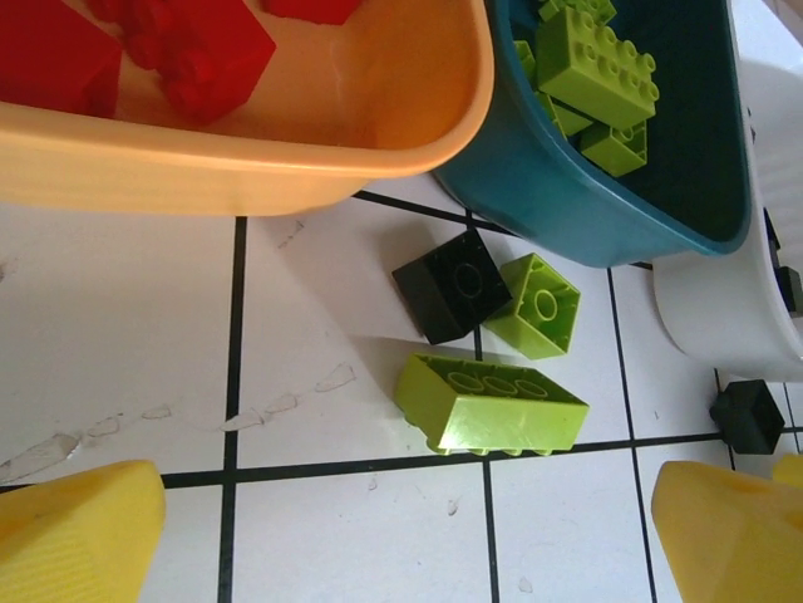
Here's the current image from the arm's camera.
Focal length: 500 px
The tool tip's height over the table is 72 mm.
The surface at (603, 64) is 48 mm above the table.
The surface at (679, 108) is 40 mm above the table.
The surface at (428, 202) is 0 mm above the table.
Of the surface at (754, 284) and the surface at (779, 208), the surface at (779, 208) is lower.
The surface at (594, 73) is 46 mm above the table.
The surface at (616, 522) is 0 mm above the table.
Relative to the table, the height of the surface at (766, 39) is 55 mm.
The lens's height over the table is 155 mm.
